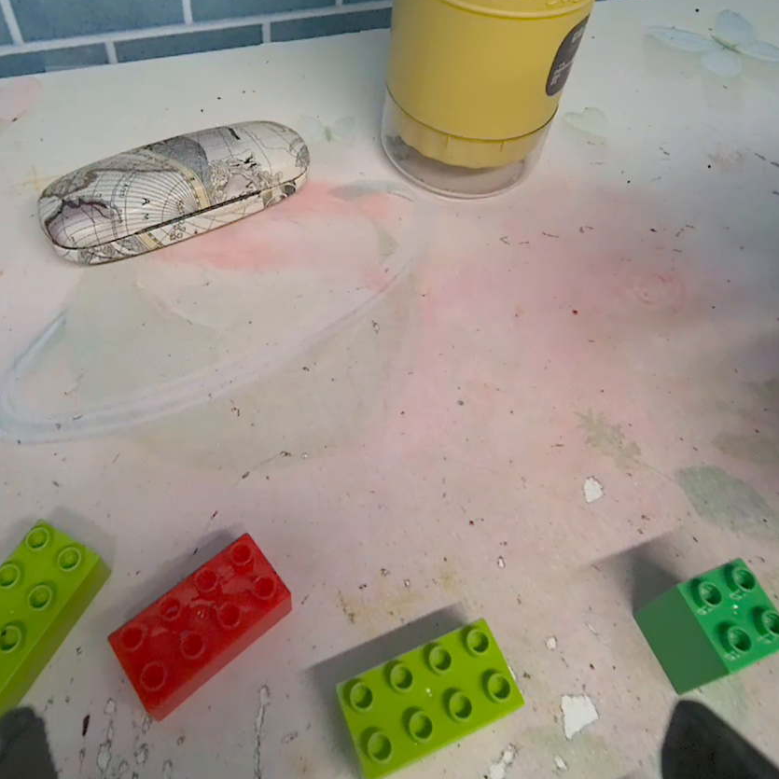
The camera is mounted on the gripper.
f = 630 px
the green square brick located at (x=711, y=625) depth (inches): 9.2
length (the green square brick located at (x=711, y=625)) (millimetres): 48
